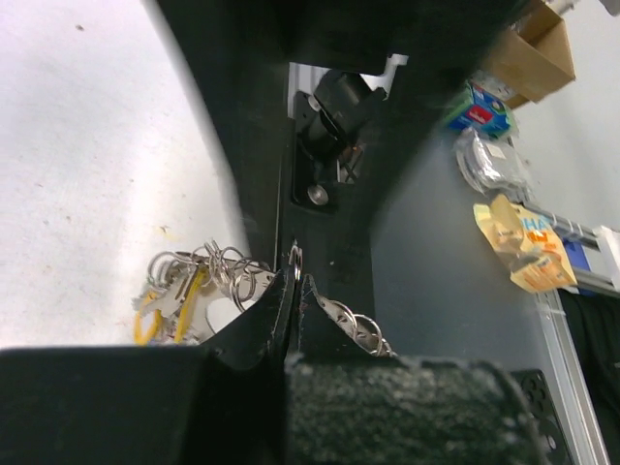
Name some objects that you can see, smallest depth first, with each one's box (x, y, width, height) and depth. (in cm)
- yellow snack bag: [474, 195, 102, 98], 60.5 cm
- clear plastic package: [454, 128, 77, 72], 67.4 cm
- cardboard box: [481, 0, 94, 108], 77.7 cm

